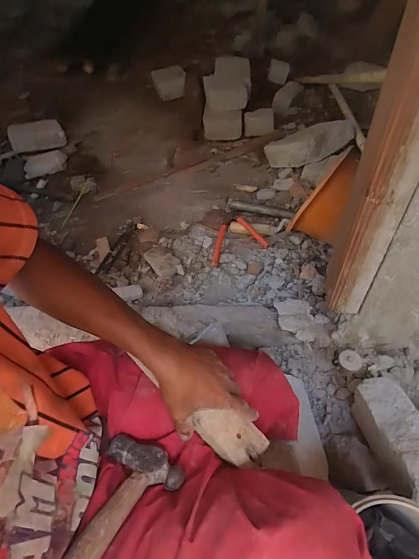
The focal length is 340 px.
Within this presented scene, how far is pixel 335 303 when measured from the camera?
0.61m

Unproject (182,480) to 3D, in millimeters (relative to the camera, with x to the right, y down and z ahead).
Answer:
(-31, 234, 392)

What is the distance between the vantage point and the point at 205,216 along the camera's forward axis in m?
1.04

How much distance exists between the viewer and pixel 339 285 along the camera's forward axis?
1.909ft

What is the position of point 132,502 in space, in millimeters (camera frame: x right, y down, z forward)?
(-83, 240, 364)

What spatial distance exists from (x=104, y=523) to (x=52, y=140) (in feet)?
4.59

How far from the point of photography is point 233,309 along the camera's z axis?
29.66 inches

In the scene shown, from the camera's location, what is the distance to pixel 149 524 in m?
0.34

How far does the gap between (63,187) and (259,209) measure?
714mm

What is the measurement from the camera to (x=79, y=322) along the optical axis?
1.301ft

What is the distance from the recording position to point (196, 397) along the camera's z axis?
393 millimetres

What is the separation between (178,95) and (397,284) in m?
1.33

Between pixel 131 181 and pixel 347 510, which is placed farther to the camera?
pixel 131 181

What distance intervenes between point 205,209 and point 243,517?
33.90 inches

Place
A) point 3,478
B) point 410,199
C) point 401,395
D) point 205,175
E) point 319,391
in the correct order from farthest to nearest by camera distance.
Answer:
point 205,175, point 319,391, point 401,395, point 410,199, point 3,478

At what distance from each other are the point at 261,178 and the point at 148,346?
0.91 m

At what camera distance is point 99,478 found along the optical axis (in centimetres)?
39.2

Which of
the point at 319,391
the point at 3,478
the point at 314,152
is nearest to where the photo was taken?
the point at 3,478

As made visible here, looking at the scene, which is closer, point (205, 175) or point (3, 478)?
point (3, 478)

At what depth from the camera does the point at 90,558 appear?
318mm

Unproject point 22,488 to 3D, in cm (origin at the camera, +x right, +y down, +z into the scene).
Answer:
(-15.2, 17.0, 27.6)

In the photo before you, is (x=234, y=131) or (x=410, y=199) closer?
(x=410, y=199)

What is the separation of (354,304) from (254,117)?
0.92 meters
